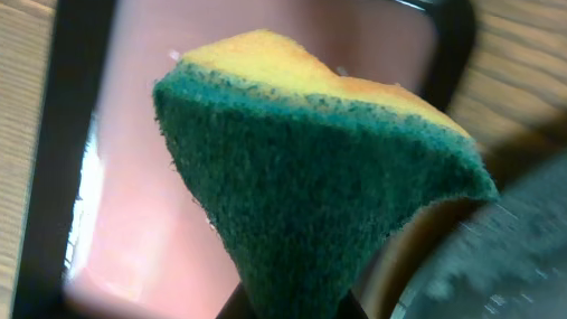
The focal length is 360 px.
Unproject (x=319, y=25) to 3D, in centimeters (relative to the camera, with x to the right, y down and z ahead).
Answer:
(1.9, -7.2, 19.1)

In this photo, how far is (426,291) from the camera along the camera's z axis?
0.727 ft

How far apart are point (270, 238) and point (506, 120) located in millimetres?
190

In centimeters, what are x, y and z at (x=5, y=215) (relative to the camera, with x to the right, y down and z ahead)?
(-18.6, 3.7, 24.7)

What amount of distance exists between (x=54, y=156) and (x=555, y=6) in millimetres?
275

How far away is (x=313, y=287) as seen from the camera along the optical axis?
0.064 m

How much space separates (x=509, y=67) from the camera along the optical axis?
7.51 inches

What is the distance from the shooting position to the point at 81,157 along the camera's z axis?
0.714 feet

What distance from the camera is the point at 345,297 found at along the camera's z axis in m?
0.071

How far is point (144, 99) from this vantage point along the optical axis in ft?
0.693

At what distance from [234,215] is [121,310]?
0.769ft

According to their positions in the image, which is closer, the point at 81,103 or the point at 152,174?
the point at 81,103

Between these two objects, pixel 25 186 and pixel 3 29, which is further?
pixel 25 186

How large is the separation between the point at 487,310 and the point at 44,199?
268 mm

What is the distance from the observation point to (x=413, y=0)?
18.0 cm

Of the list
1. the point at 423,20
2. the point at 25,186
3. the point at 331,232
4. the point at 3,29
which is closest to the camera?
the point at 331,232

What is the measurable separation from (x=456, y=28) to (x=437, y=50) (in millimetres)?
20

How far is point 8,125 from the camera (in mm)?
229

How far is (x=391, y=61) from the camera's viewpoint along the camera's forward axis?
0.192 metres

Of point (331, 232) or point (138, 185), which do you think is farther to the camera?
point (138, 185)

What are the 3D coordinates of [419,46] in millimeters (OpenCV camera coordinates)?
(72, -60, 188)

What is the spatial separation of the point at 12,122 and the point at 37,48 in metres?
0.051

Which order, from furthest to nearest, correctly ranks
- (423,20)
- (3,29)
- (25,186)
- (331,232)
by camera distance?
(25,186), (3,29), (423,20), (331,232)
